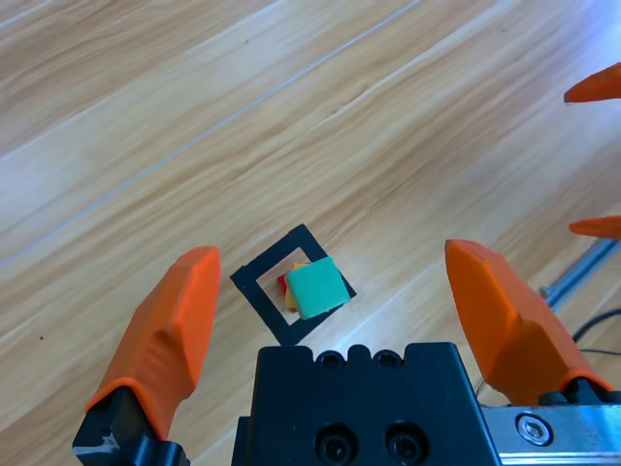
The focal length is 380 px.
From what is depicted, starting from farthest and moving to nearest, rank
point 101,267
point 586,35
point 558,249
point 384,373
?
point 586,35 > point 558,249 > point 101,267 > point 384,373

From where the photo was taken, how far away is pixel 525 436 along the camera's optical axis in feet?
0.226

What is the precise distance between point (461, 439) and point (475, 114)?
1.681 ft

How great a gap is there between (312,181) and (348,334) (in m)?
0.181

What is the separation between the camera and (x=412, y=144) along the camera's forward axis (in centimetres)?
47.7

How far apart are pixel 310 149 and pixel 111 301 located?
0.918 feet

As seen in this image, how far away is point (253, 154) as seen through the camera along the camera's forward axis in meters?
0.451

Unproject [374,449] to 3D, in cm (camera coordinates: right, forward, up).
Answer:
(1.1, 6.2, -3.5)

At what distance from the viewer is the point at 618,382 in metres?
0.450

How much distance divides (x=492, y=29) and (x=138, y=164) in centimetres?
50.2

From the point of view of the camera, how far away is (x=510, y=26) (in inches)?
20.85

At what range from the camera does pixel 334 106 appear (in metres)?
0.474

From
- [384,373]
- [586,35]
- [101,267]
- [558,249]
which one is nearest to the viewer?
[384,373]

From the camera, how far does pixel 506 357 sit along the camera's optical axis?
0.099m

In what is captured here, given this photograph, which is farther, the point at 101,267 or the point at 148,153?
the point at 148,153

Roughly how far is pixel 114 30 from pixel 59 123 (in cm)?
13.3

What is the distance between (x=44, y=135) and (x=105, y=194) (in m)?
0.099

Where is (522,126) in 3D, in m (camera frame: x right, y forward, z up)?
(0.282, 0.502, 0.145)

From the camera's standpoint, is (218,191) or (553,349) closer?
(553,349)

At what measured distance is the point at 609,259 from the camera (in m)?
0.478

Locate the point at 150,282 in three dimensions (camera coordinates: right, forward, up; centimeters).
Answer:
(-17.1, 41.1, -5.1)

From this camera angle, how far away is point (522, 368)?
0.313ft
